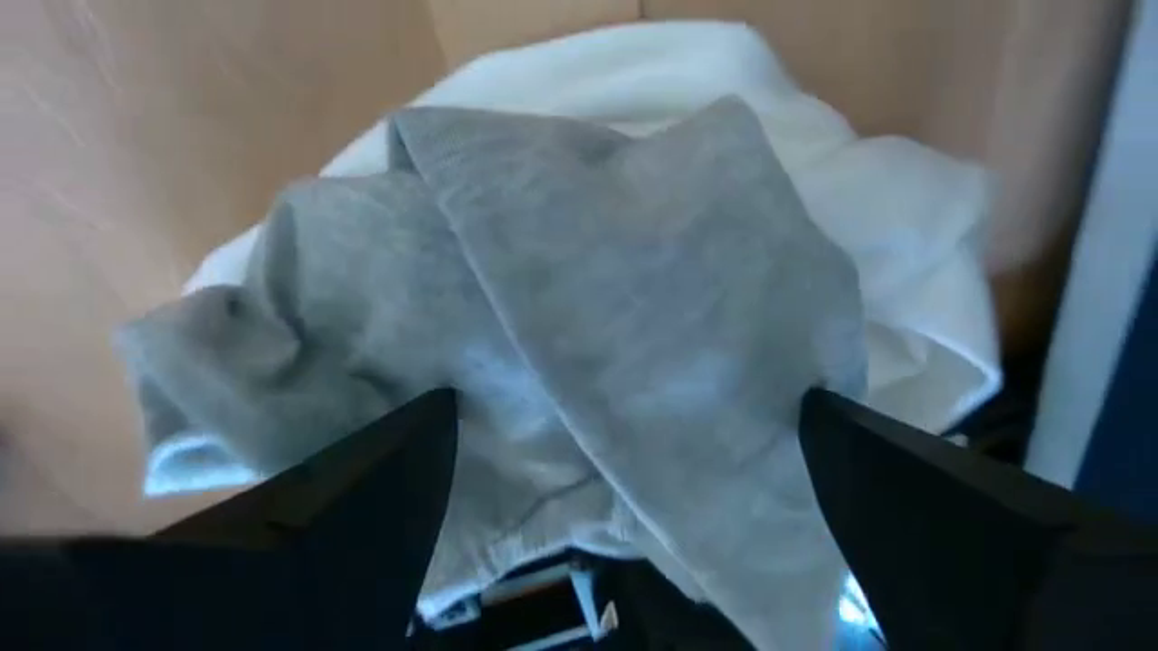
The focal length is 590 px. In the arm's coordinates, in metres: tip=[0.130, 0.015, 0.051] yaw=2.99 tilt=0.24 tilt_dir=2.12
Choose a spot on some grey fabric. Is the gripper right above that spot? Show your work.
Grey fabric: at (541, 362)
Going straight down, the gripper lands at: (632, 424)
Gap right in the image ≈ -0.017 m
Gap up in the image ≈ 0.018 m
Image right, in the arm's axes = (cos(yaw), sin(yaw)) = (cos(2.99), sin(2.99)) = (-0.989, 0.151)
Image up, in the arm's axes = (-sin(yaw), cos(yaw)) = (-0.151, -0.989)
Move = gap right × image right + gap up × image up = -0.017 × (-0.989, 0.151) + 0.018 × (-0.151, -0.989) = (0.014, -0.020) m
New position = tip + move = (0.130, 0.015) + (0.014, -0.020) = (0.144, -0.005) m
Length of the move = √(0.014² + (-0.020)²) = 0.024 m
Lined up (within 0.02 m)? 0.024 ≥ 0.02, so no
